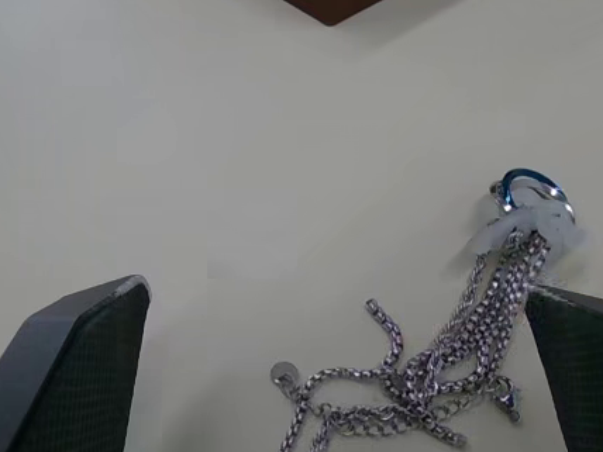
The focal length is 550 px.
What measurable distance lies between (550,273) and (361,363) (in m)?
0.05

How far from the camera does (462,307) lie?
0.424ft

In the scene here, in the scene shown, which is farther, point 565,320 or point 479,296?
point 479,296

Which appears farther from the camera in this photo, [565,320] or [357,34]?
[357,34]

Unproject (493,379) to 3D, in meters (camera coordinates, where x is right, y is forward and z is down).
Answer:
(0.041, 0.117, 0.033)

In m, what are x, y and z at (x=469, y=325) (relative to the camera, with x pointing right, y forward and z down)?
(0.038, 0.125, 0.023)

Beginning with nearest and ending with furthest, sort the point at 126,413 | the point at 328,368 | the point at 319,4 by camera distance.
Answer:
the point at 126,413 → the point at 328,368 → the point at 319,4

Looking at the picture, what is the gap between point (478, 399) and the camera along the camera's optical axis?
0.378 feet

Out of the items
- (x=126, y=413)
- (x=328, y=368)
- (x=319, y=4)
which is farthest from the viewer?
(x=319, y=4)

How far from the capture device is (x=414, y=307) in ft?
0.43

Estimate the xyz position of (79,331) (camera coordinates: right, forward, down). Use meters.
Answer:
(-0.029, 0.070, 0.014)

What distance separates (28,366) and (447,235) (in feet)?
0.35

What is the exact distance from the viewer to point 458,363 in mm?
121

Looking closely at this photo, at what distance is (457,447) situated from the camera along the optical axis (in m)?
0.11

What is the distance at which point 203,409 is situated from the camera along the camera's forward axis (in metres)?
0.11

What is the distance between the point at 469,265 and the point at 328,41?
0.11m

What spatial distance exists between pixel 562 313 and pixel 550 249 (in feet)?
0.16

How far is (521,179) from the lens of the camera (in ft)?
0.47

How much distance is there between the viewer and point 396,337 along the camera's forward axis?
124 mm

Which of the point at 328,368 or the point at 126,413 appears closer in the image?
the point at 126,413

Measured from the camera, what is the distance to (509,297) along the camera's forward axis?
12.6 centimetres

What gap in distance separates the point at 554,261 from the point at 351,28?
4.84 inches

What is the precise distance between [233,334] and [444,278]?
0.174 ft
